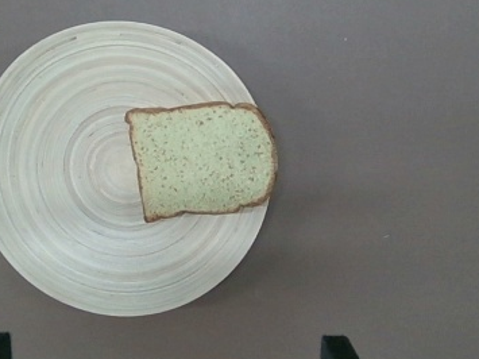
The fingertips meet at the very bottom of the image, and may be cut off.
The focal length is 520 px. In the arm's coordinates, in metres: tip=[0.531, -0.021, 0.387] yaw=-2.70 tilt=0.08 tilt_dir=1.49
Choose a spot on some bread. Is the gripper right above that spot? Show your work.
Bread: at (204, 155)
Where the gripper would land: (205, 155)
Error right in the image ≈ -0.001 m
Error up in the image ≈ 0.000 m
Image right, in the arm's axes = (cos(yaw), sin(yaw)) = (cos(-2.70), sin(-2.70)) = (-0.904, -0.427)
Image up, in the arm's axes = (-sin(yaw), cos(yaw)) = (0.427, -0.904)
Move = error right × image right + error up × image up = -0.001 × (-0.904, -0.427) + 0.000 × (0.427, -0.904) = (0.001, 0.000) m
Goal = tip + move = (0.531, -0.021) + (0.001, 0.000) = (0.532, -0.021) m
Length of the move = √(0.001² + 0.000²) = 0.001 m
Lined up (within 0.02 m)? 0.001 < 0.02, so yes
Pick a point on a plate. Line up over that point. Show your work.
Plate: at (54, 169)
Where the gripper would land: (205, 155)
Error right in the image ≈ -0.159 m
Error up in the image ≈ -0.019 m
Image right, in the arm's axes = (cos(yaw), sin(yaw)) = (cos(-2.70), sin(-2.70)) = (-0.904, -0.427)
Image up, in the arm's axes = (-sin(yaw), cos(yaw)) = (0.427, -0.904)
Move = error right × image right + error up × image up = -0.159 × (-0.904, -0.427) + (-0.019) × (0.427, -0.904) = (0.136, 0.085) m
Goal = tip + move = (0.531, -0.021) + (0.136, 0.085) = (0.667, 0.064) m
Length of the move = √(0.136² + 0.085²) = 0.160 m
Lined up before moving (within 0.02 m)? 0.160 ≥ 0.02, so no
